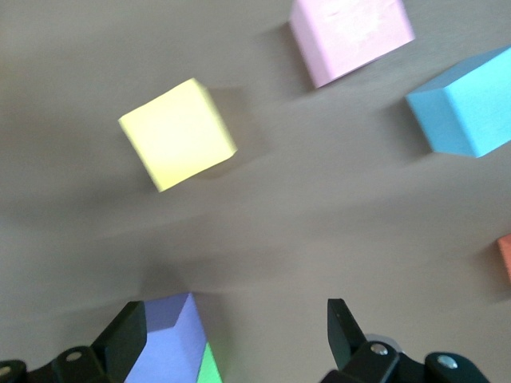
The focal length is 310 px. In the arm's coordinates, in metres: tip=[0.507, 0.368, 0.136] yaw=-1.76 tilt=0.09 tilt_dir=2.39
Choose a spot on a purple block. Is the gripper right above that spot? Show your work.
Purple block: pixel (171, 357)
Spot straight below the gripper: (251, 227)
Error right in the picture ≈ -0.065 m
Error up in the picture ≈ -0.094 m
Picture right, in the arm's axes = (cos(yaw), sin(yaw)) = (cos(-1.76), sin(-1.76)) = (-0.188, -0.982)
Picture up, in the arm's axes = (-sin(yaw), cos(yaw)) = (0.982, -0.188)
Move = error right × picture right + error up × picture up = -0.065 × (-0.188, -0.982) + (-0.094) × (0.982, -0.188) = (-0.080, 0.082) m
Goal = tip + move = (0.507, 0.368) + (-0.080, 0.082) = (0.427, 0.450) m
Length of the move = √((-0.080)² + 0.082²) = 0.115 m
Lined up (within 0.02 m)? 0.115 ≥ 0.02, so no
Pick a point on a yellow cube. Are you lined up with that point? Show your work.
Yellow cube: pixel (178, 135)
Spot straight below the gripper: (251, 227)
Error right in the picture ≈ -0.049 m
Error up in the picture ≈ 0.088 m
Picture right, in the arm's axes = (cos(yaw), sin(yaw)) = (cos(-1.76), sin(-1.76)) = (-0.188, -0.982)
Picture up, in the arm's axes = (-sin(yaw), cos(yaw)) = (0.982, -0.188)
Move = error right × picture right + error up × picture up = -0.049 × (-0.188, -0.982) + 0.088 × (0.982, -0.188) = (0.096, 0.032) m
Goal = tip + move = (0.507, 0.368) + (0.096, 0.032) = (0.603, 0.400) m
Length of the move = √(0.096² + 0.032²) = 0.101 m
Lined up (within 0.02 m)? 0.101 ≥ 0.02, so no
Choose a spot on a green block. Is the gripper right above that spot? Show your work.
Green block: pixel (210, 367)
Spot straight below the gripper: (251, 227)
Error right in the picture ≈ -0.044 m
Error up in the picture ≈ -0.147 m
Picture right, in the arm's axes = (cos(yaw), sin(yaw)) = (cos(-1.76), sin(-1.76)) = (-0.188, -0.982)
Picture up, in the arm's axes = (-sin(yaw), cos(yaw)) = (0.982, -0.188)
Move = error right × picture right + error up × picture up = -0.044 × (-0.188, -0.982) + (-0.147) × (0.982, -0.188) = (-0.136, 0.071) m
Goal = tip + move = (0.507, 0.368) + (-0.136, 0.071) = (0.371, 0.439) m
Length of the move = √((-0.136)² + 0.071²) = 0.153 m
Lined up (within 0.02 m)? 0.153 ≥ 0.02, so no
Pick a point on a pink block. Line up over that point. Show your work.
Pink block: pixel (341, 35)
Spot straight below the gripper: (251, 227)
Error right in the picture ≈ 0.068 m
Error up in the picture ≈ 0.156 m
Picture right, in the arm's axes = (cos(yaw), sin(yaw)) = (cos(-1.76), sin(-1.76)) = (-0.188, -0.982)
Picture up, in the arm's axes = (-sin(yaw), cos(yaw)) = (0.982, -0.188)
Move = error right × picture right + error up × picture up = 0.068 × (-0.188, -0.982) + 0.156 × (0.982, -0.188) = (0.140, -0.096) m
Goal = tip + move = (0.507, 0.368) + (0.140, -0.096) = (0.647, 0.272) m
Length of the move = √(0.140² + (-0.096)²) = 0.170 m
Already lined up (within 0.02 m)? 0.170 ≥ 0.02, so no
